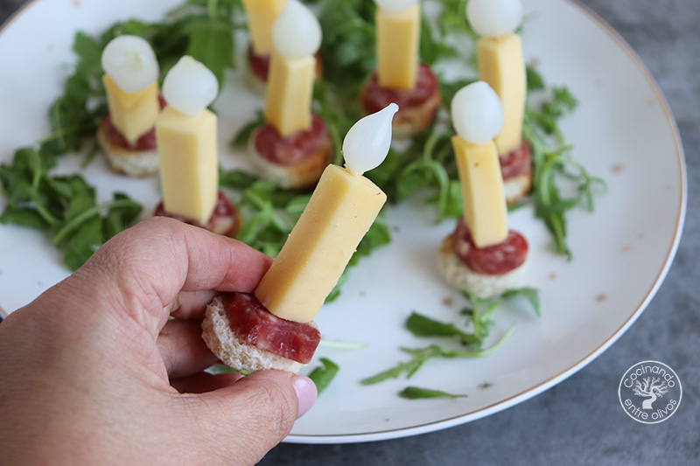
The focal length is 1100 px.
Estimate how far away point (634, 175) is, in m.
0.435
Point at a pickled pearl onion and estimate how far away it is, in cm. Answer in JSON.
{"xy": [368, 141], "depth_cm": 27.6}
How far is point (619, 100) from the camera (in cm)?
46.2
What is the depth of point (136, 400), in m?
0.263
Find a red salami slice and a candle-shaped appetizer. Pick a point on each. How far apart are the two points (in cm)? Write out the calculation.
Red salami slice: pixel (270, 329), depth ≈ 31.3 cm
Candle-shaped appetizer: pixel (304, 264), depth ≈ 30.3 cm
Offset across the image ≈ 2.1 cm
Depth offset = 31.3 - 30.3 = 1.0 cm
Straight-line distance = sqrt(offset across the image^2 + depth offset^2) = sqrt(2.1^2 + 1.0^2) = 2.3 cm
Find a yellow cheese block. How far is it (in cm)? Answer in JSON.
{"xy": [320, 244], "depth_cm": 29.9}
